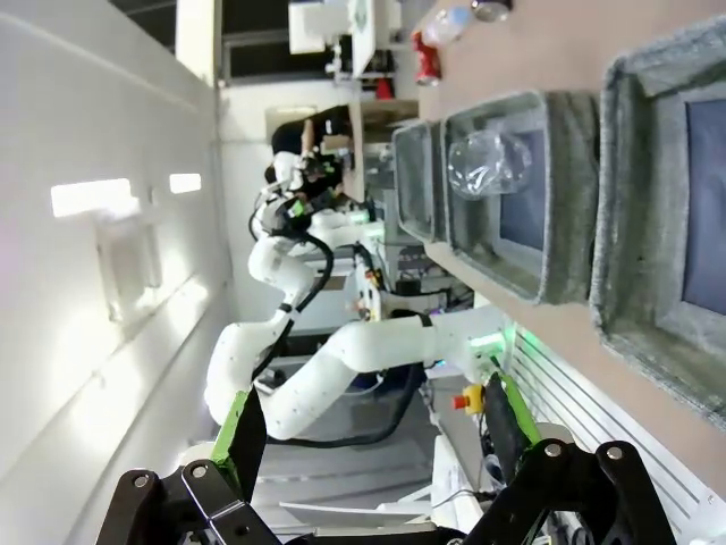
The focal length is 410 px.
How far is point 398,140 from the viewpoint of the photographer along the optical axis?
923 mm

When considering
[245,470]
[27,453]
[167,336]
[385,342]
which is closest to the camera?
[245,470]

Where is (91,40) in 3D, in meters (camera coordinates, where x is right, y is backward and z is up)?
(-1.887, -2.104, 1.701)

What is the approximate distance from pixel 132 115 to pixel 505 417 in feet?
12.333

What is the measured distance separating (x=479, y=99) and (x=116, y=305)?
2.834 metres

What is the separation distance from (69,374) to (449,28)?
8.037 ft

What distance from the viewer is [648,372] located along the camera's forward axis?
0.220 m

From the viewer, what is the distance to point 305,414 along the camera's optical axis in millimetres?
903

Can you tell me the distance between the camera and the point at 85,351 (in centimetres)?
214.4

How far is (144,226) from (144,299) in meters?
0.626

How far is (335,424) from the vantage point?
4571 millimetres

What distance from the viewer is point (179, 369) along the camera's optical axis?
3.790 metres

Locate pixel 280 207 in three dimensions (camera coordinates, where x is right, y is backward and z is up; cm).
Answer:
(-20.0, -102.1, 19.0)

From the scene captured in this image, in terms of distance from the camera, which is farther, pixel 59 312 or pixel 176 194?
pixel 176 194

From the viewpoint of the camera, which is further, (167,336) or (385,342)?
(167,336)

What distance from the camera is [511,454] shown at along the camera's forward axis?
108mm

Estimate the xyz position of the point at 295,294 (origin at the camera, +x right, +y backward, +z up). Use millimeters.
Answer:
(-174, -1107, -31)

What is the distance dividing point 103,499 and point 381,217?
2473mm

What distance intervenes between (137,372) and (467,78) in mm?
3086

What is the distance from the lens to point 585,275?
37.9 centimetres

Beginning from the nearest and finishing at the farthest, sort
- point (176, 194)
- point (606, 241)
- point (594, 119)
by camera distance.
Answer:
point (606, 241)
point (594, 119)
point (176, 194)

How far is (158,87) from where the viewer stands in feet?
11.387

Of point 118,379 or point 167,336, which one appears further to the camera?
point 167,336
